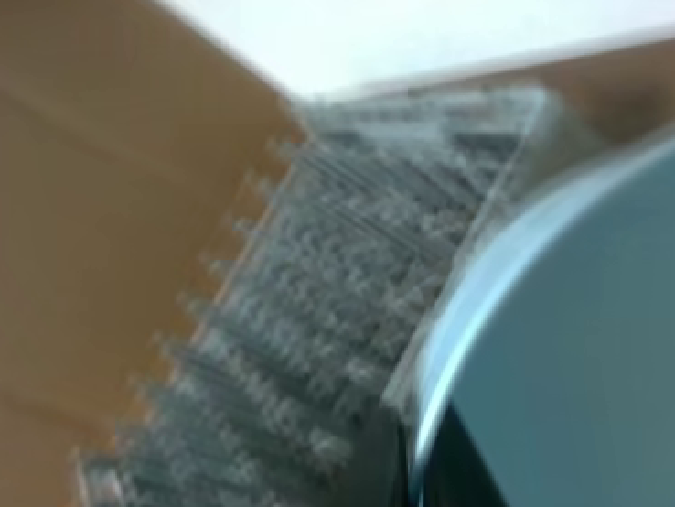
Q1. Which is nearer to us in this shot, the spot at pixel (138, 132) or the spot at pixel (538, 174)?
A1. The nearer one is the spot at pixel (538, 174).

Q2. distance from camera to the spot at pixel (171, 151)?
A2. Estimated at 900 millimetres.

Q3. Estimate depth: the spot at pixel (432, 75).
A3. 702 millimetres, roughly.

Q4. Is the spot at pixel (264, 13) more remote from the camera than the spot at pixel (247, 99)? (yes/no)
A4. No

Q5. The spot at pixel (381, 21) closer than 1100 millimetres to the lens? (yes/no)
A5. Yes

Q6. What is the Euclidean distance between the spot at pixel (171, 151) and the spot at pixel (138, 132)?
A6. Just about 51 millimetres.

